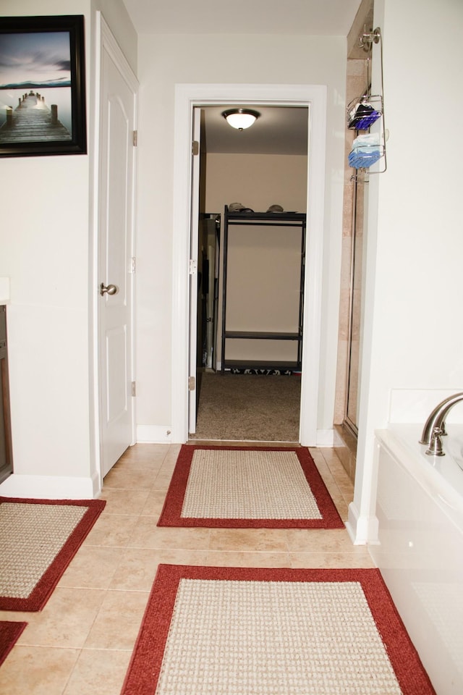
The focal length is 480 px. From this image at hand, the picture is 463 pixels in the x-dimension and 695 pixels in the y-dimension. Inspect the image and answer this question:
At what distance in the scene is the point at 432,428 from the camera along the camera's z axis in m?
1.57

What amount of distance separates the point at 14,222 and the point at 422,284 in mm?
1746

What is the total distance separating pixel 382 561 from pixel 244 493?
81cm

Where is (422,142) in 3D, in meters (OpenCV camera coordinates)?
(0.69, -0.74, 1.72)

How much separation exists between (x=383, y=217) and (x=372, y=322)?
387 mm

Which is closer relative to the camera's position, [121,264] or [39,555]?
[39,555]

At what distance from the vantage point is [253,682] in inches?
49.1

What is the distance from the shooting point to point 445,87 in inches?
67.3

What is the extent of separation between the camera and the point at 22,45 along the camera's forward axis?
2.03m

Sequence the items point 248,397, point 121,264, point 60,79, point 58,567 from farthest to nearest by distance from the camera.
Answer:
point 248,397 → point 121,264 → point 60,79 → point 58,567

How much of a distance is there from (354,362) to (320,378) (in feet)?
1.01

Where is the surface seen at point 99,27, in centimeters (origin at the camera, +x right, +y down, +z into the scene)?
(-59, -142, 212)

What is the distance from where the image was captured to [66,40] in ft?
6.61

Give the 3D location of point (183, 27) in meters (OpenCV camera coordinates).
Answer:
(-0.28, -1.86, 2.78)

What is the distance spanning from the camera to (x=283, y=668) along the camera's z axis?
1292mm

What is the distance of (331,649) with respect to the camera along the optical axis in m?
1.36

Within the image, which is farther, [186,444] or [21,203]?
[186,444]

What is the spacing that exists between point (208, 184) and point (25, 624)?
508 cm

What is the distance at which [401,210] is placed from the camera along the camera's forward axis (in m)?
1.75

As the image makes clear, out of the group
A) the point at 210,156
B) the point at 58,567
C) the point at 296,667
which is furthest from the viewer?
the point at 210,156

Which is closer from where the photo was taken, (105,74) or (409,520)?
(409,520)

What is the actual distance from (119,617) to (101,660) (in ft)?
0.58

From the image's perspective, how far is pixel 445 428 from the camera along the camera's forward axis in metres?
1.74
